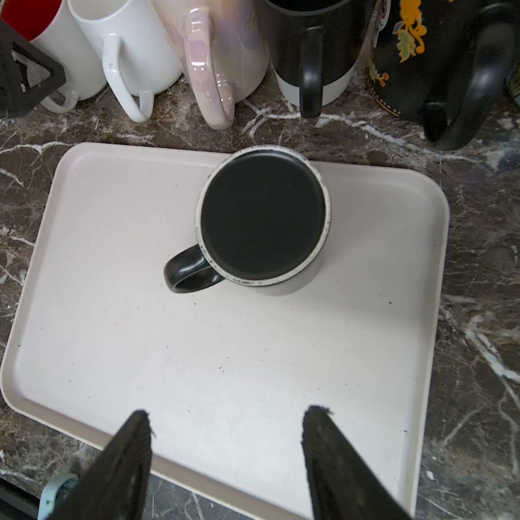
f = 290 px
Sweeping a ruler's edge top-to-bottom across the picture, which object does it meet first, the handle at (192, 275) or the black mug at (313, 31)?
(A) the handle
(B) the black mug
Answer:
B
If the aim is to nudge the black mug so it ends up nearer the handle, should the gripper contact the black mug on its left or right side from the camera's perspective?
(A) right
(B) left
Answer:
A
The black mug is not as close as the handle to which side edge of the photo, left or right?
(A) left
(B) right
Answer:
A
